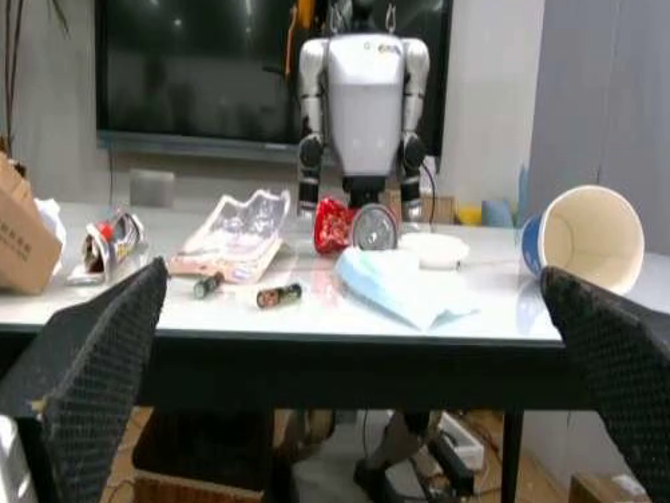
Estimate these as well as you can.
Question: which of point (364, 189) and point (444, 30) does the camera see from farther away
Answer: Point (444, 30)

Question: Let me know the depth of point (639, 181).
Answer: 1.4 m

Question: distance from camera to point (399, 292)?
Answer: 0.3 m

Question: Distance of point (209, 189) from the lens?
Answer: 2.6 m

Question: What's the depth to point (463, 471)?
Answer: 1.5 m

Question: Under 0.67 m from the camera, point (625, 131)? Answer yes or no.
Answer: No

